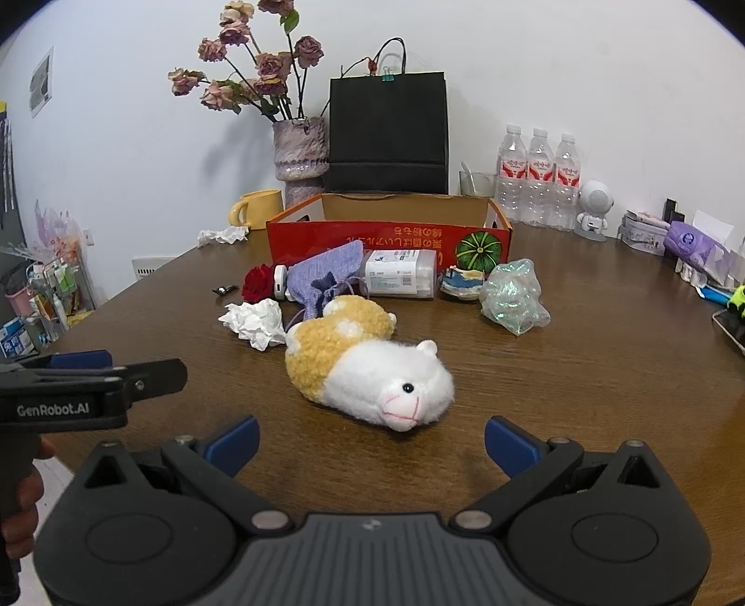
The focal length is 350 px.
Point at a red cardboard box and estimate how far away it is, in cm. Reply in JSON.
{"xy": [298, 226], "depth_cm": 44.1}
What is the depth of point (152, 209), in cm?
102.6
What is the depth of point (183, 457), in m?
0.07
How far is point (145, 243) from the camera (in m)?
1.12
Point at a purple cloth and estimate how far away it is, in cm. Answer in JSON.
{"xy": [342, 261], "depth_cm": 39.3}
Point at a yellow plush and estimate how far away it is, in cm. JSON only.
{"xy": [342, 358], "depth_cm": 22.2}
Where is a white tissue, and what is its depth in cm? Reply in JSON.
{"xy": [257, 325], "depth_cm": 30.8}
